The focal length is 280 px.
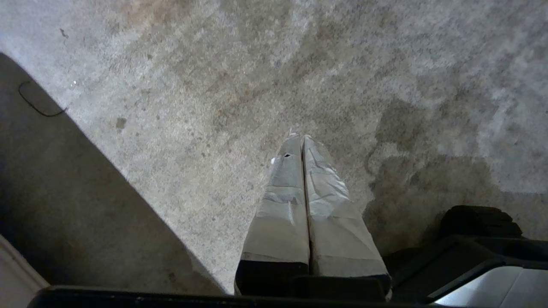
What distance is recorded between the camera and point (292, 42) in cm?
50.2

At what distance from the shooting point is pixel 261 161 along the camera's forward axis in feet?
1.76

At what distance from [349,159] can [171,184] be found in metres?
0.35

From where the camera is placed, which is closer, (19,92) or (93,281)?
(19,92)

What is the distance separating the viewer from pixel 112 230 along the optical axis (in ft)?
1.87

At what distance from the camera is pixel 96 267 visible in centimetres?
58.4

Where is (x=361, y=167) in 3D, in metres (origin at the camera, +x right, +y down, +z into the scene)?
(0.169, 0.018, 0.531)

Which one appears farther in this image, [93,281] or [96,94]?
[93,281]

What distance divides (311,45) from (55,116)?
1.685ft

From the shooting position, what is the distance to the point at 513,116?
50.6 centimetres

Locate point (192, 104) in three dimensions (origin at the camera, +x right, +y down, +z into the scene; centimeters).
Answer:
(-15.5, -10.2, 52.6)

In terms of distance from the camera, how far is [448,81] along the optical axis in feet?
1.65

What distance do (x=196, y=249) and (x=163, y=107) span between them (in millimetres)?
291

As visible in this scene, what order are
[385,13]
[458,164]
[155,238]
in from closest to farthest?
[385,13] → [458,164] → [155,238]

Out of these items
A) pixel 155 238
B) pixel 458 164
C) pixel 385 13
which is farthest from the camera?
pixel 155 238

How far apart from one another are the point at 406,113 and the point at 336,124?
0.13 metres

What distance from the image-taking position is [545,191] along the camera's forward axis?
52.4cm

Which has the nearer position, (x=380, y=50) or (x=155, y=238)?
(x=380, y=50)

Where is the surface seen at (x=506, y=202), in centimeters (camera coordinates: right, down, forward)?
(44.9, 8.7, 53.0)

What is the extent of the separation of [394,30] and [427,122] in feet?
0.58

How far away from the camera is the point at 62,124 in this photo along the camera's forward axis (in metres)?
0.54

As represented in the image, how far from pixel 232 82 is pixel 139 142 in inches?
8.57

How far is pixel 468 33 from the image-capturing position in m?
0.49
